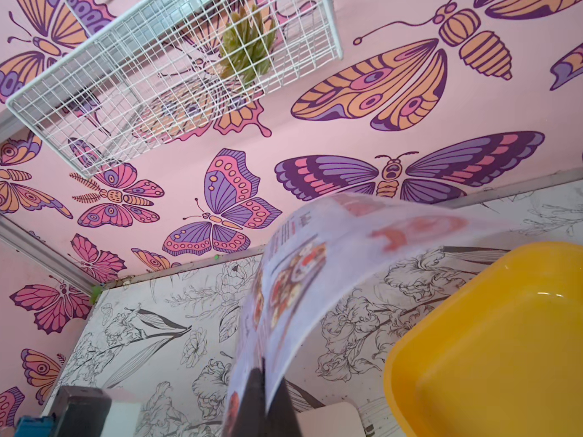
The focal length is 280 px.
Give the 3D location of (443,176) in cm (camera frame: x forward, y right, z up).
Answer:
(48.3, 24.0, 6.3)

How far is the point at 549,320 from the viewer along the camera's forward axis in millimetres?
338

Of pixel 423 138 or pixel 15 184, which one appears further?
pixel 15 184

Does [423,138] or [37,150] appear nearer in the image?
[423,138]

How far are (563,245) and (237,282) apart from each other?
1.501 feet

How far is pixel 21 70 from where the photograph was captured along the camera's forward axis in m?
0.377

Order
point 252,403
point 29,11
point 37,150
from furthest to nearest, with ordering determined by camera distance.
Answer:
point 37,150
point 29,11
point 252,403

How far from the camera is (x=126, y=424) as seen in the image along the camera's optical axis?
16.5 cm

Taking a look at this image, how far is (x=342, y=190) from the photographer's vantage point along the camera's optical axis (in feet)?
1.672

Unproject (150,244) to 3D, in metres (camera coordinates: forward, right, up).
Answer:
(0.633, -0.331, -0.057)

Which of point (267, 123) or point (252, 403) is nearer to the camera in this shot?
point (252, 403)

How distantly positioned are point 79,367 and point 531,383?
75.8 centimetres

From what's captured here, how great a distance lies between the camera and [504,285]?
34.2cm

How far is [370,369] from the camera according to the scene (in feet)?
1.228

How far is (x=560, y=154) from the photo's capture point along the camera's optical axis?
0.453m

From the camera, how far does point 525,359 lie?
0.324 meters

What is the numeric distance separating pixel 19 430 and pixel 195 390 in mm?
337

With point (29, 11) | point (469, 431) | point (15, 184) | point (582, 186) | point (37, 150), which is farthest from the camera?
point (15, 184)

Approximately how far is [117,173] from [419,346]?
0.536 m

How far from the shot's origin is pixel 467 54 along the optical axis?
366 mm

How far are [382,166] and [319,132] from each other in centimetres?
11.8

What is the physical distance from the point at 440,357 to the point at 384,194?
0.832 feet

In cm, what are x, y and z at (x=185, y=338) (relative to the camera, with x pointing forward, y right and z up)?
(51.4, -20.2, -21.0)
